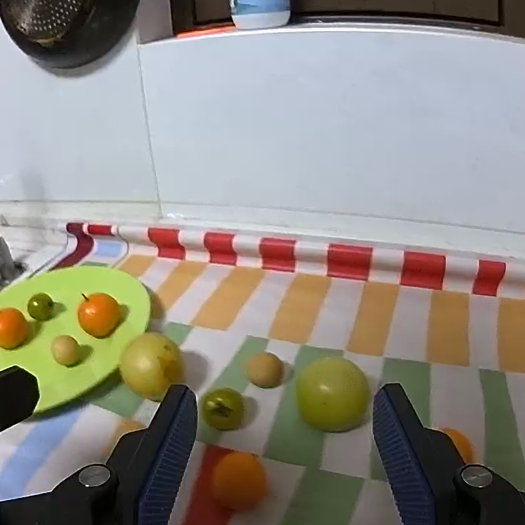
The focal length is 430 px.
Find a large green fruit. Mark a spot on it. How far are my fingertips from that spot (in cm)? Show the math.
Where the fingertips would meet: at (288, 396), depth ≈ 12.9 cm
Large green fruit: at (331, 388), depth ≈ 26.4 cm
Forward = object depth - fingertip depth = 26.4 - 12.9 = 13.5 cm
Right of the fingertips ≈ 2.8 cm
Down from the fingertips ≈ 3.3 cm
Total distance = √(forward² + right² + down²) = √(13.5² + 2.8² + 3.3²) = 14.2 cm
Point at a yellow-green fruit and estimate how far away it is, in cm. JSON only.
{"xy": [152, 359], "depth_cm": 28.8}
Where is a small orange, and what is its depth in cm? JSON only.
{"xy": [237, 485], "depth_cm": 22.1}
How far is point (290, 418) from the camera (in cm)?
29.1
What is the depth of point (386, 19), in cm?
37.6
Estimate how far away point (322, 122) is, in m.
0.39
